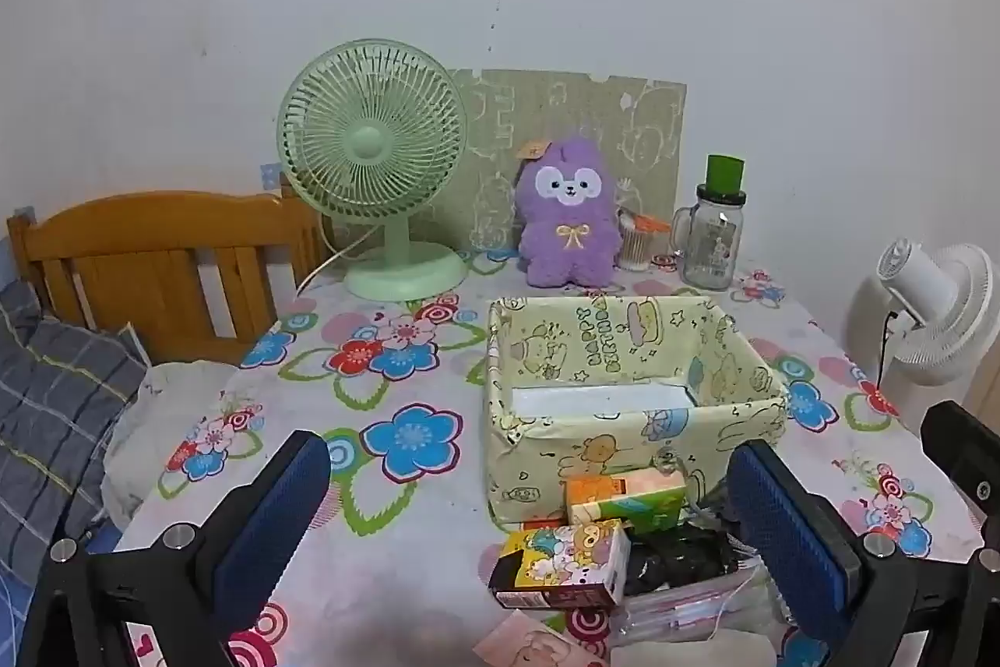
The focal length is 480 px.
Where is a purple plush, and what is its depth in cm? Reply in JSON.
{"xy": [570, 241], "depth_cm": 62.5}
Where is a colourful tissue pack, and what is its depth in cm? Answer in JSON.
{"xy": [648, 497], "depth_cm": 26.3}
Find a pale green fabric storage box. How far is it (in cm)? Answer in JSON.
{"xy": [561, 339], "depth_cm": 40.6}
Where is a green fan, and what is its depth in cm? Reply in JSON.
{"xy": [371, 121], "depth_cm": 45.9}
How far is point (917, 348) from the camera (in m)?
0.649
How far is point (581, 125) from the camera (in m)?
0.690
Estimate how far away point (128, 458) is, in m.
0.405
